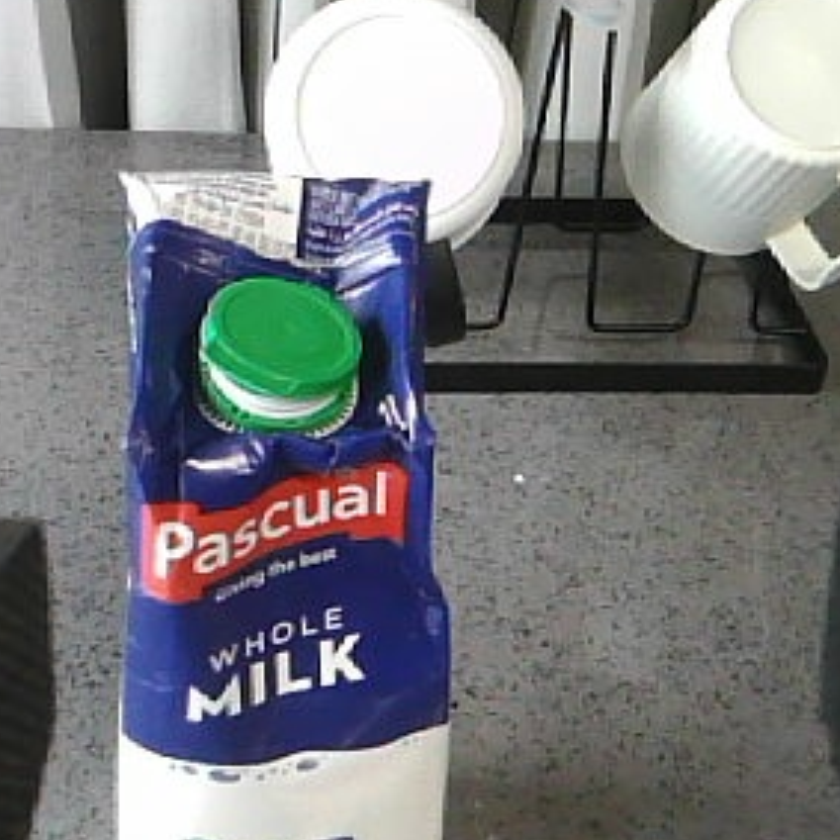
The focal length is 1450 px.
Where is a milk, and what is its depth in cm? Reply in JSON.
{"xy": [283, 615], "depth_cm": 28.2}
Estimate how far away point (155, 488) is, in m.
0.260
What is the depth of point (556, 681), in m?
0.451
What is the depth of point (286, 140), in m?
0.468
